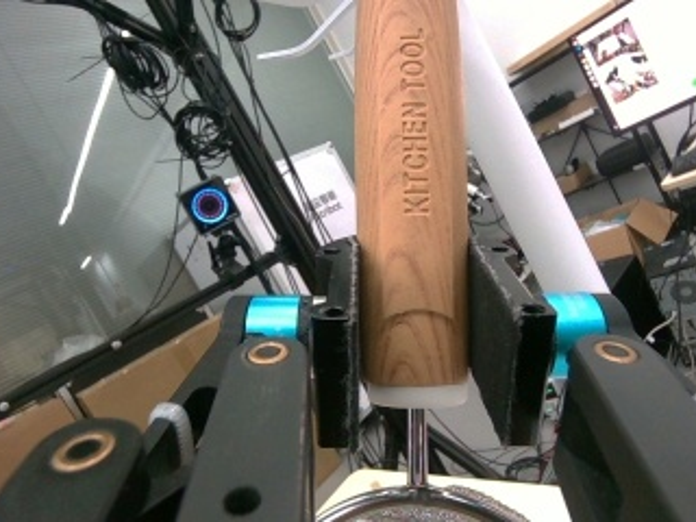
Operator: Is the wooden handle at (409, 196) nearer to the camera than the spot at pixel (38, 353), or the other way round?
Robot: the wooden handle at (409, 196)
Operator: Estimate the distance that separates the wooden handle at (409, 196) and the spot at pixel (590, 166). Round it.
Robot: ~3.1 m
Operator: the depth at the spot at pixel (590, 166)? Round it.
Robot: ~2.8 m
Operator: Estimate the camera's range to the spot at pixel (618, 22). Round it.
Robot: ~1.4 m
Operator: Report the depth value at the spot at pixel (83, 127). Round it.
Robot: ~2.7 m
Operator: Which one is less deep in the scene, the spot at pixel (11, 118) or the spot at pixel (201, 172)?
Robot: the spot at pixel (201, 172)
